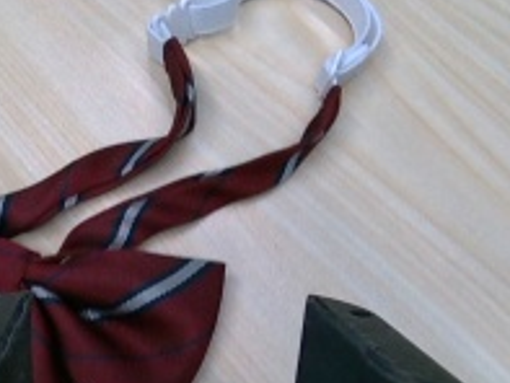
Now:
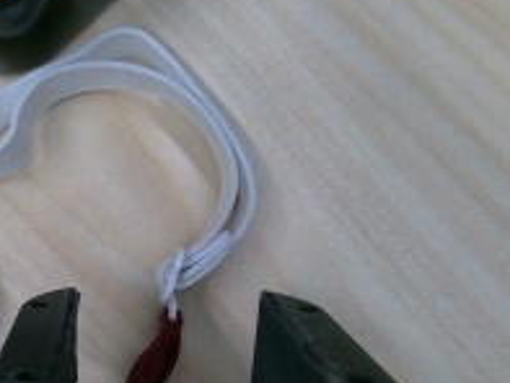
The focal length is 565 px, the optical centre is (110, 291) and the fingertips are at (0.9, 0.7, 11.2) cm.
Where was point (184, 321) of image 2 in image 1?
[342, 90]
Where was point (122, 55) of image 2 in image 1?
out of view
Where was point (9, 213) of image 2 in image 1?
[217, 56]
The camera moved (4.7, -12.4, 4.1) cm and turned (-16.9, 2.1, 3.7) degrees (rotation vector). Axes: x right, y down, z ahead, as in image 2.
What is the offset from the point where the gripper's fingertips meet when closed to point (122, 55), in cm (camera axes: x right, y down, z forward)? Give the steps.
Match in image 1: out of view, so can't triangulate
Estimated depth ≈ 12.6 cm
Right of the camera = (x - centre x) × depth / focal length = (122 - 110) × 12.6 / 565 = 0.3 cm
Down from the camera = (y - centre y) × depth / focal length = (55 - 291) × 12.6 / 565 = -5.3 cm
From the fingertips = (right, down, depth) - fingertips = (0.3, -5.3, 12.6) - (0.9, 0.7, 11.2) = (-0.6, -6.0, 1.4) cm
Would closing now pinch that exact spot? no
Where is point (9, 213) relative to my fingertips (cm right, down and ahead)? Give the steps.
Match in image 1: (217, 56)
Lens distortion: small
With the camera's turn undone = (217, 56) rotated by (16.9, -2.1, -3.7) degrees = (190, -179)
Shift in y = -179 - 213 = -392 px
Pixels from centre = -179 - 291 = -470 px
Depth = (focal length × move down - pixels from centre × move ahead) / shift = (565 × (-12.4) - (-470) × 4.1) / (-392) = (-7006 - (-1927)) / (-392) = -5079 / (-392) = 13.0 cm
Right of the camera = (x - centre x) × depth / focal length = (9 - 110) × 13.0 / 565 = -2.3 cm
Down from the camera = (y - centre y) × depth / focal length = (213 - 291) × 13.0 / 565 = -1.8 cm
From the fingertips = (right, down, depth) - fingertips = (-2.3, -1.8, 13.0) - (0.9, 0.7, 11.2) = (-3.2, -2.5, 1.8) cm
Would closing now pinch that exact spot? no
